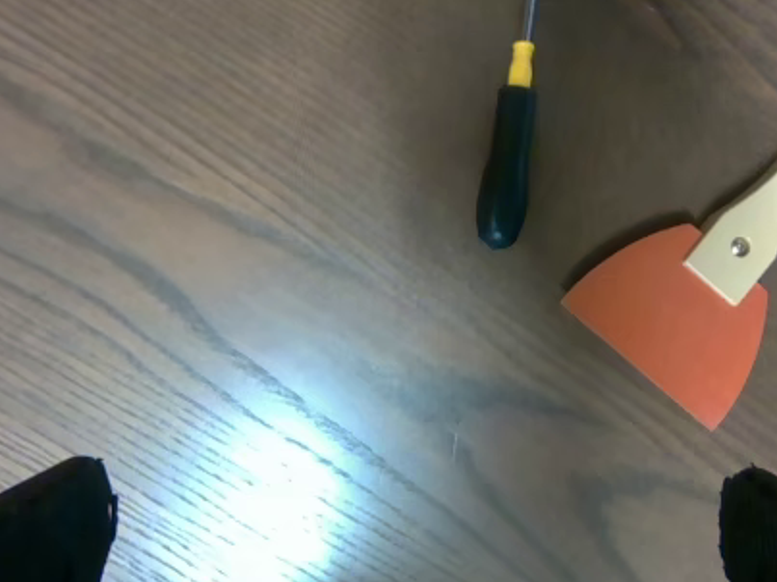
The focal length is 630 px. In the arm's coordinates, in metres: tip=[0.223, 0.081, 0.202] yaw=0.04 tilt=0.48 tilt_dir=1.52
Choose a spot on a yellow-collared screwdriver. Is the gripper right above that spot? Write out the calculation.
Yellow-collared screwdriver: at (504, 180)
Where the gripper would land: (397, 353)
Error right in the image ≈ 0.048 m
Error up in the image ≈ 0.083 m
Image right, in the arm's axes = (cos(yaw), sin(yaw)) = (cos(0.04), sin(0.04)) = (0.999, 0.040)
Image up, in the arm's axes = (-sin(yaw), cos(yaw)) = (-0.040, 0.999)
Move = error right · image right + error up · image up = 0.048 · (0.999, 0.040) + 0.083 · (-0.040, 0.999) = (0.045, 0.085) m
Target = tip + move = (0.223, 0.081) + (0.045, 0.085) = (0.268, 0.166) m
Distance to move = √(0.045² + 0.085²) = 0.096 m
Lined up (within 0.02 m)? 0.096 ≥ 0.02, so no
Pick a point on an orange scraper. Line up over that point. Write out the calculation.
Orange scraper: at (671, 301)
Where the gripper would land: (397, 353)
Error right in the image ≈ 0.131 m
Error up in the image ≈ 0.027 m
Image right, in the arm's axes = (cos(yaw), sin(yaw)) = (cos(0.04), sin(0.04)) = (0.999, 0.040)
Image up, in the arm's axes = (-sin(yaw), cos(yaw)) = (-0.040, 0.999)
Move = error right · image right + error up · image up = 0.131 · (0.999, 0.040) + 0.027 · (-0.040, 0.999) = (0.130, 0.032) m
Target = tip + move = (0.223, 0.081) + (0.130, 0.032) = (0.353, 0.113) m
Distance to move = √(0.130² + 0.032²) = 0.134 m
Lined up already (within 0.02 m)? 0.134 ≥ 0.02, so no
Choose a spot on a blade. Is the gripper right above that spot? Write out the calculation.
Blade: at (689, 336)
Where the gripper would land: (397, 353)
Error right in the image ≈ 0.140 m
Error up in the image ≈ 0.010 m
Image right, in the arm's axes = (cos(yaw), sin(yaw)) = (cos(0.04), sin(0.04)) = (0.999, 0.040)
Image up, in the arm's axes = (-sin(yaw), cos(yaw)) = (-0.040, 0.999)
Move = error right · image right + error up · image up = 0.140 · (0.999, 0.040) + 0.010 · (-0.040, 0.999) = (0.139, 0.016) m
Target = tip + move = (0.223, 0.081) + (0.139, 0.016) = (0.362, 0.097) m
Distance to move = √(0.139² + 0.016²) = 0.140 m
Lined up (within 0.02 m)? 0.140 ≥ 0.02, so no
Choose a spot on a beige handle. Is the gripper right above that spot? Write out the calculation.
Beige handle: at (731, 257)
Where the gripper would land: (397, 353)
Error right in the image ≈ 0.159 m
Error up in the image ≈ 0.049 m
Image right, in the arm's axes = (cos(yaw), sin(yaw)) = (cos(0.04), sin(0.04)) = (0.999, 0.040)
Image up, in the arm's axes = (-sin(yaw), cos(yaw)) = (-0.040, 0.999)
Move = error right · image right + error up · image up = 0.159 · (0.999, 0.040) + 0.049 · (-0.040, 0.999) = (0.157, 0.055) m
Target = tip + move = (0.223, 0.081) + (0.157, 0.055) = (0.380, 0.136) m
Distance to move = √(0.157² + 0.055²) = 0.166 m
Lined up (within 0.02 m)? 0.166 ≥ 0.02, so no
